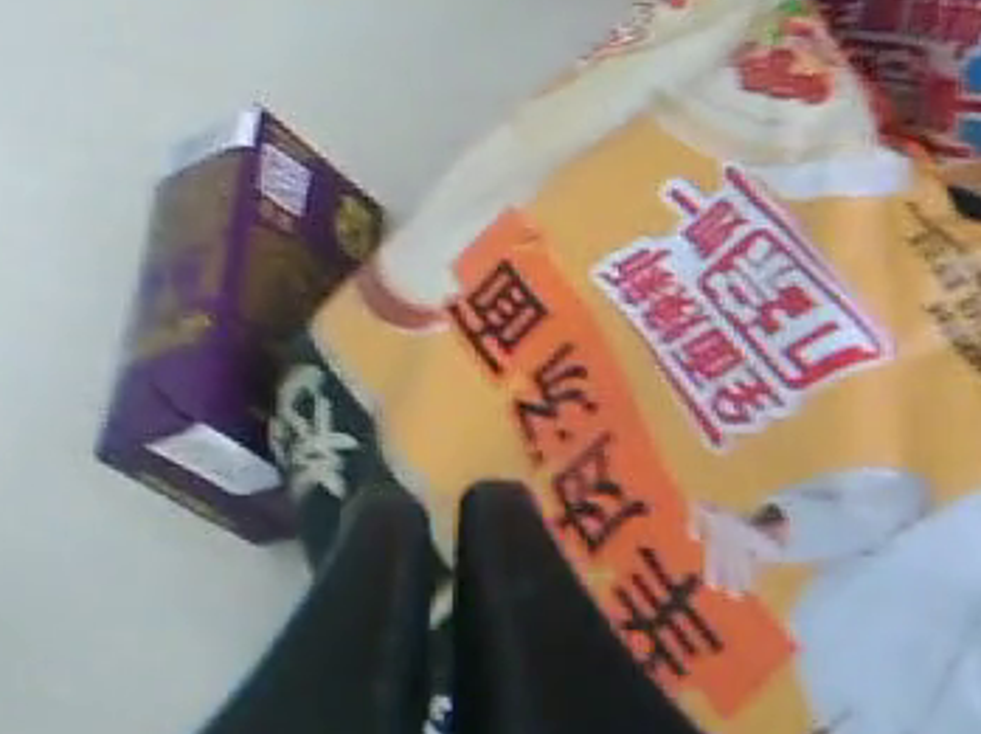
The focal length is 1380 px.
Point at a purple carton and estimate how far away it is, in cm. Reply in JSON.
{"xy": [257, 234], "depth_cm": 30.9}
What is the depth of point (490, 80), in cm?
35.9
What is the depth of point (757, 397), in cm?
18.3
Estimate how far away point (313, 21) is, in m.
0.434
